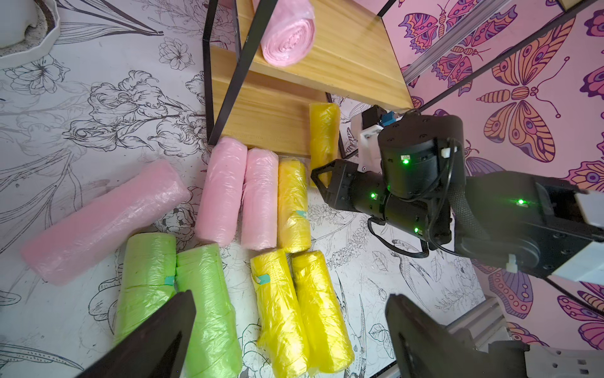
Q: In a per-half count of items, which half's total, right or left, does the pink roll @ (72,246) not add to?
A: right
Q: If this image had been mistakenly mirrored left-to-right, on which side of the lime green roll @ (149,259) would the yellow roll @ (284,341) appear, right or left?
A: left
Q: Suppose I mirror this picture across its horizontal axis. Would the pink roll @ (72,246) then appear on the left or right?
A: left
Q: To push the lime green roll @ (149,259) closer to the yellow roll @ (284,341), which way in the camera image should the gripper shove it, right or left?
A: right
